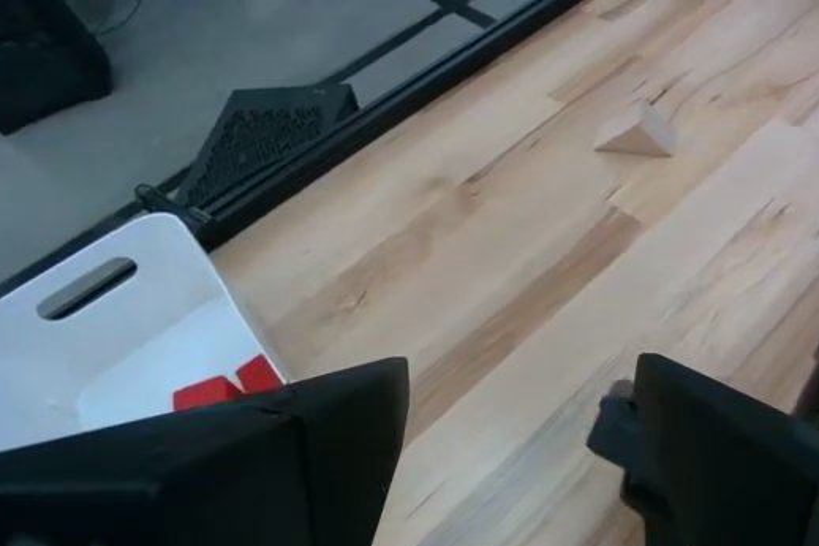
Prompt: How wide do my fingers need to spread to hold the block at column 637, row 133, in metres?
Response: I'd say 0.04 metres.

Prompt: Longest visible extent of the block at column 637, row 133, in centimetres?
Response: It comes to about 5 centimetres.

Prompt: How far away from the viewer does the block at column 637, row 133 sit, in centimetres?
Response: Estimated at 37 centimetres.

